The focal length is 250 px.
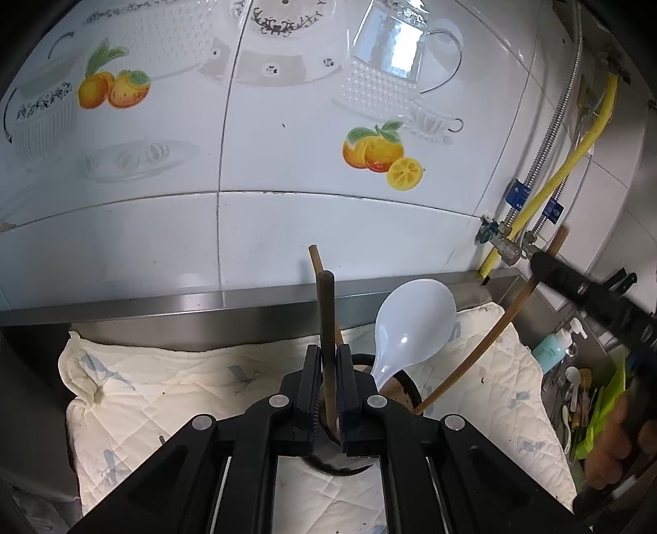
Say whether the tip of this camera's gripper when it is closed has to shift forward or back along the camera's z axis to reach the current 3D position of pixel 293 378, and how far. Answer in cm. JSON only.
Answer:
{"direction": "back", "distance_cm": 3.3}

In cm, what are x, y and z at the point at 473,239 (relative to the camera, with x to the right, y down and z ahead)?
(23.7, -7.5, 36.2)

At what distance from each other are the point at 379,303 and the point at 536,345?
1.586 feet

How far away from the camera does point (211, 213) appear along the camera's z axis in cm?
19.1

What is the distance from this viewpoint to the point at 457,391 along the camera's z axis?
0.349 meters

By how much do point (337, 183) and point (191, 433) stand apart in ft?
0.703

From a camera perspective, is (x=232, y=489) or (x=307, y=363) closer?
(x=232, y=489)

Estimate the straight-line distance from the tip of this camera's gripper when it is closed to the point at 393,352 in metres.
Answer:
0.114

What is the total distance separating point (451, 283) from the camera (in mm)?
378

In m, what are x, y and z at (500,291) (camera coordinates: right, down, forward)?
(0.415, 0.016, 0.513)

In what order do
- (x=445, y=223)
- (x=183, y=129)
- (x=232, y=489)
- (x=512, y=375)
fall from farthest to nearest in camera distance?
(x=512, y=375) > (x=445, y=223) > (x=183, y=129) > (x=232, y=489)

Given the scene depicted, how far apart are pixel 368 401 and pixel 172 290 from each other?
231 millimetres

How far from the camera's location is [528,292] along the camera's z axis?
120 mm

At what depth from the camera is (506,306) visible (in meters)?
0.539

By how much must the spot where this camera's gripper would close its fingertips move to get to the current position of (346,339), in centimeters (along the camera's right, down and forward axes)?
(2.4, 3.9, 21.0)

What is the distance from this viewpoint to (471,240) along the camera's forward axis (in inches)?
14.27

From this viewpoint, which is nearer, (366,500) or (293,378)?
(293,378)

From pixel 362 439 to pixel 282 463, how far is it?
0.748ft

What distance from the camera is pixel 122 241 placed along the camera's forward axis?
0.547 feet

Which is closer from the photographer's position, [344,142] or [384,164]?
[344,142]

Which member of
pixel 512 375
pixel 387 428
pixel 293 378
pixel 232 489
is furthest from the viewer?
pixel 512 375

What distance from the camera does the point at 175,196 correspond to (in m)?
0.167

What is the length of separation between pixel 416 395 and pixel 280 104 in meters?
0.276

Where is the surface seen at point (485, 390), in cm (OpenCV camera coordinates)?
(27.7, 18.6, 35.8)

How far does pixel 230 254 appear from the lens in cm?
22.8

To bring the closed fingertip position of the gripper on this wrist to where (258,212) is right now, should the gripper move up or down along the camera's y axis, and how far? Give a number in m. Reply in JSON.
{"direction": "up", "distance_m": 0.098}

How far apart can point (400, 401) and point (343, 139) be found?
248 millimetres
